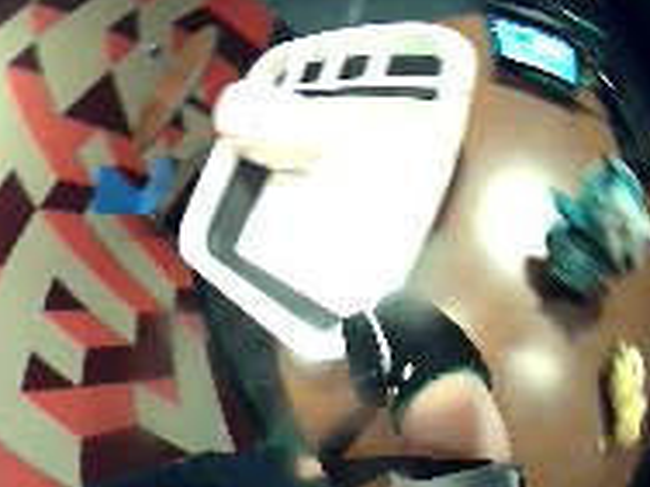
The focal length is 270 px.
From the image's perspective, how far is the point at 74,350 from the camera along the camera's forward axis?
2.818ft

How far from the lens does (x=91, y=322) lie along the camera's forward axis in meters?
1.052

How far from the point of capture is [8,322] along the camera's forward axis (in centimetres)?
62.5

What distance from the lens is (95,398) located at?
78.3cm

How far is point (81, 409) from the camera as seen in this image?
692mm

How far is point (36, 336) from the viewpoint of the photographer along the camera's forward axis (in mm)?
722

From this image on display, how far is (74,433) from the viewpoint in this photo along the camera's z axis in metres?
0.588

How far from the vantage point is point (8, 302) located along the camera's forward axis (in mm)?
679
